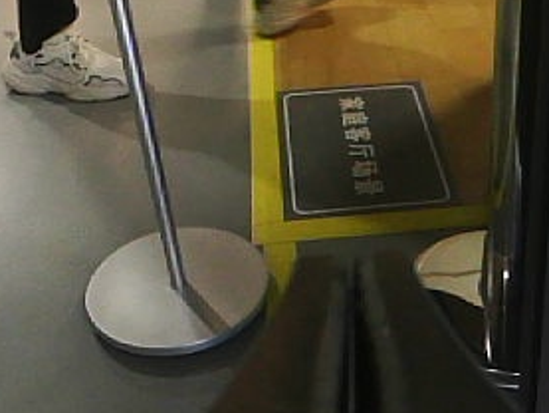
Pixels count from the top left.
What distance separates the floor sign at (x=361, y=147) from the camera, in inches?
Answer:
Estimated at 74.1 in.
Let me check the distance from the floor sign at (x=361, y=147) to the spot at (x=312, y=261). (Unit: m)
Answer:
The distance is about 1.777 m.
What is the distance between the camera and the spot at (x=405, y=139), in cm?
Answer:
I'd estimate 189.6 cm.
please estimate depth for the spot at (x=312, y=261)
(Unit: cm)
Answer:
The spot at (x=312, y=261) sits about 11.7 cm away.
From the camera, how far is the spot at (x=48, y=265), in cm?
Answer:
Its depth is about 167.7 cm.
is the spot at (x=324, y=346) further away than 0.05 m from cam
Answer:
yes
